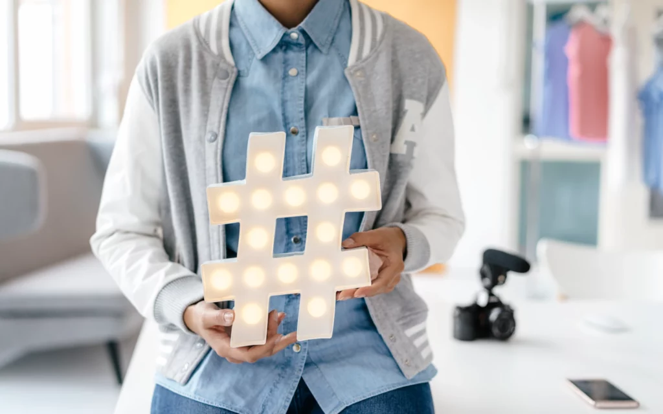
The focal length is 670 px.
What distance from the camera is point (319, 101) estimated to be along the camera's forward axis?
1009 millimetres

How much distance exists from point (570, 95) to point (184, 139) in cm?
326

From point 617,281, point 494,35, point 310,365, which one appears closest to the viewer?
point 310,365

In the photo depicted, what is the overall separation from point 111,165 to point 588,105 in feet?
10.7

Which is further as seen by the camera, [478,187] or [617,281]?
[478,187]

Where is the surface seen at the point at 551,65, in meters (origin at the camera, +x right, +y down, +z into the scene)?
(1.26, -0.81, 3.87)

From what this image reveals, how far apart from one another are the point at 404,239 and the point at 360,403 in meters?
0.24

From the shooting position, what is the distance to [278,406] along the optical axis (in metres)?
0.93

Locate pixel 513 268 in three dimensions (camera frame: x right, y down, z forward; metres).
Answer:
(0.38, 0.13, 1.39)

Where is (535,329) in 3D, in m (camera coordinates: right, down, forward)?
(0.47, 0.28, 1.56)

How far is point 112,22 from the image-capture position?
4145mm

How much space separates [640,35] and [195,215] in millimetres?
3933

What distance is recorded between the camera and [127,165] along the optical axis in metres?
1.03

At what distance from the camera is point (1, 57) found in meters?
3.11

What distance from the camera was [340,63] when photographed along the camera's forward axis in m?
1.03

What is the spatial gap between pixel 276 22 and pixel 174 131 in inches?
8.9

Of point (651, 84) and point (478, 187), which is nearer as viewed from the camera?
point (651, 84)

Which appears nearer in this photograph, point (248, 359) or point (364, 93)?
point (248, 359)

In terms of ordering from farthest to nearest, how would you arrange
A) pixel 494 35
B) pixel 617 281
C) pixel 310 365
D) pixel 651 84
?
pixel 494 35 > pixel 651 84 > pixel 617 281 > pixel 310 365

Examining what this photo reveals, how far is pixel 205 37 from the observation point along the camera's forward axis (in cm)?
104

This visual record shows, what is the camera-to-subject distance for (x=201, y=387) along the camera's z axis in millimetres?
954

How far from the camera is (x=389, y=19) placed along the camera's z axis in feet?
3.59

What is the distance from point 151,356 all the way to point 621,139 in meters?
2.91
